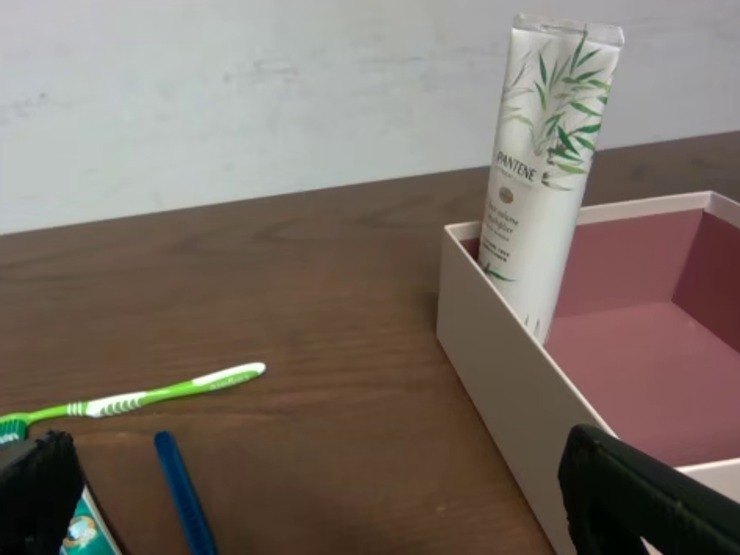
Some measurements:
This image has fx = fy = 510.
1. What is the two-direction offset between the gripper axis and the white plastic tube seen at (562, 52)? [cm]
It's 11.6 centimetres to the right and 6.2 centimetres up in the gripper's frame.
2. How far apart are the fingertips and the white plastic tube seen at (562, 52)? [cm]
Close to 22.2 centimetres.
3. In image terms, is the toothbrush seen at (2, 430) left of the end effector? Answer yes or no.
Yes
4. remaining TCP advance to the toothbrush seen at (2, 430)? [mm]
I'd say 168 millimetres.
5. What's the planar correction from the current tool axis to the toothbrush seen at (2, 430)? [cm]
To center the toothbrush seen at (2, 430) on the tool axis, the gripper moves 19.0 centimetres to the left and 15.3 centimetres down.
